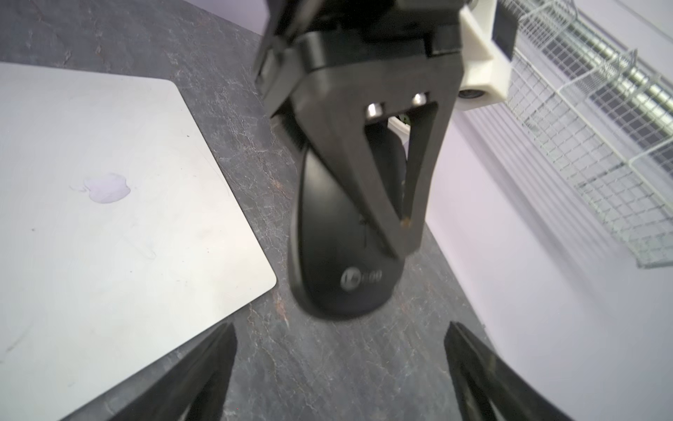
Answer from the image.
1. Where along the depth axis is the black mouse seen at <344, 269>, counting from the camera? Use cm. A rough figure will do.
9
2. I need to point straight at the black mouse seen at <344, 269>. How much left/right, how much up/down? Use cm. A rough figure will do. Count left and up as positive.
(0, 3)
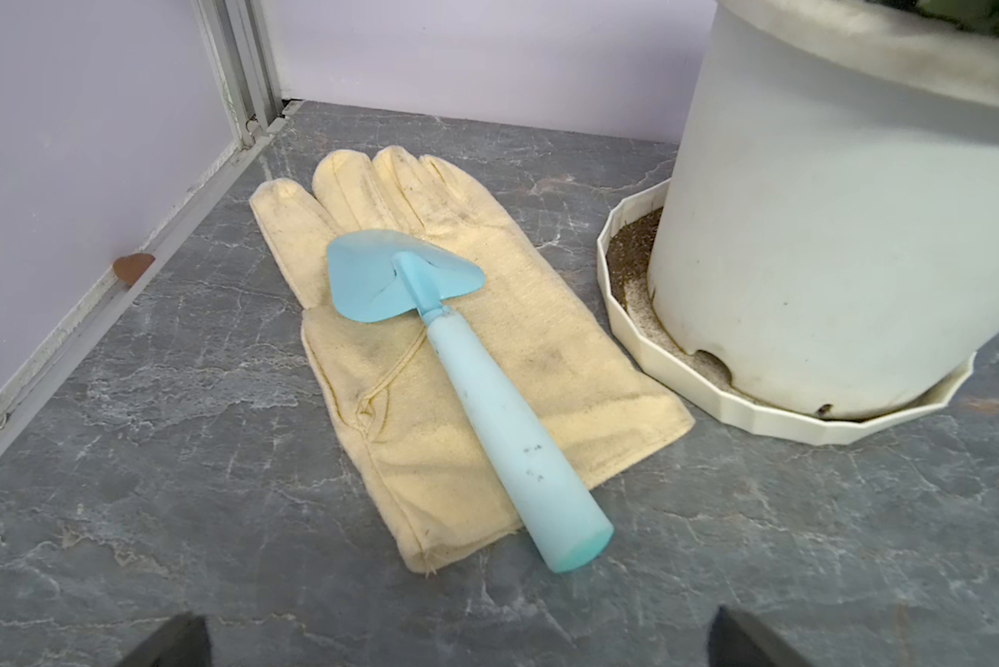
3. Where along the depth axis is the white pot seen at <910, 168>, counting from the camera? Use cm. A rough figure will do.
14
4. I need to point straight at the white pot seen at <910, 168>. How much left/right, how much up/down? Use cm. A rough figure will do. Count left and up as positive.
(-13, 7)
